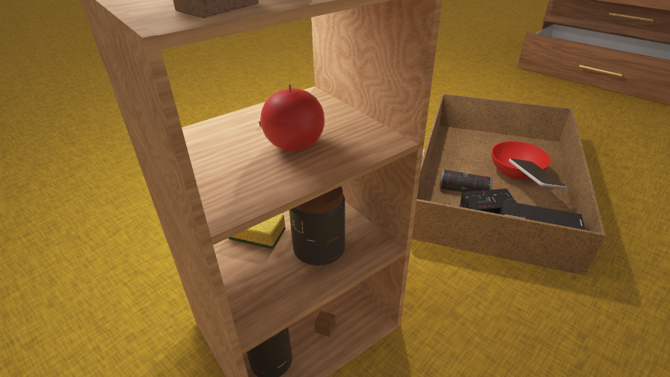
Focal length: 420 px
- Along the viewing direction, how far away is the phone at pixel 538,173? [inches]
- 42.3 inches.
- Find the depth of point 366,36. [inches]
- 22.6 inches.
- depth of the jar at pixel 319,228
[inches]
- 24.2 inches.
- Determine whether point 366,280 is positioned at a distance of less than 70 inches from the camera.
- Yes.
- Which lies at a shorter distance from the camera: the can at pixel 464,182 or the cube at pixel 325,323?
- The cube.
